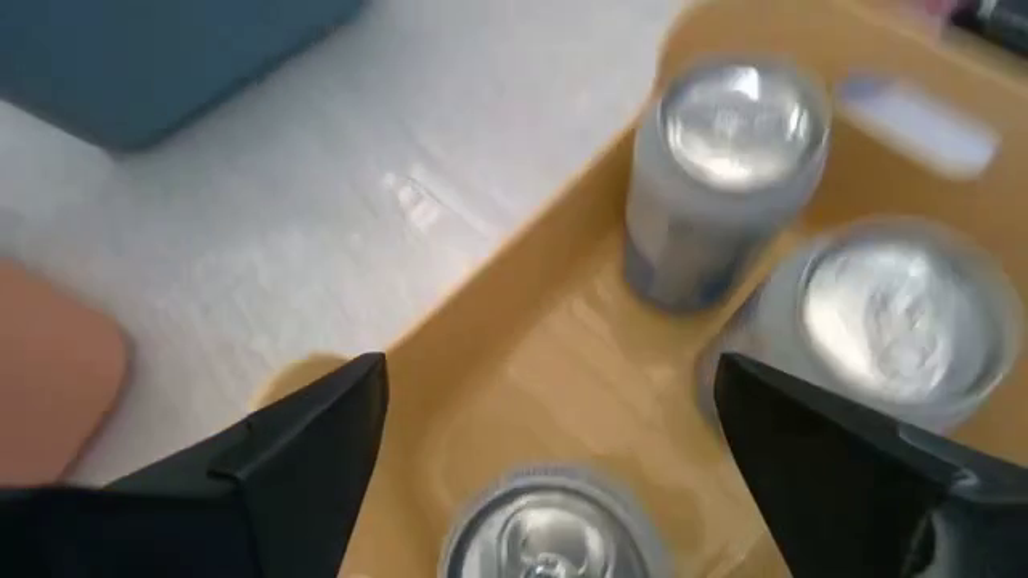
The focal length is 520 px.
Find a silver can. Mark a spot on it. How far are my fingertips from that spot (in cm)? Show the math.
Where the fingertips would meet: at (563, 380), depth ≈ 10.9 cm
Silver can: at (733, 130), depth ≈ 17.4 cm
Ahead = object depth − fingertip depth = 17.4 − 10.9 = 6.5 cm
Right of the fingertips ≈ 6.3 cm
Down from the fingertips ≈ -7.2 cm
Straight-line distance = √(ahead² + right² + down²) = √(6.5² + 6.3² + (-7.2)²) = 11.6 cm
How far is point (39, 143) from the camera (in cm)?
39.6
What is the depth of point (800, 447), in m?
0.08
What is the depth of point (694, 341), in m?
0.27
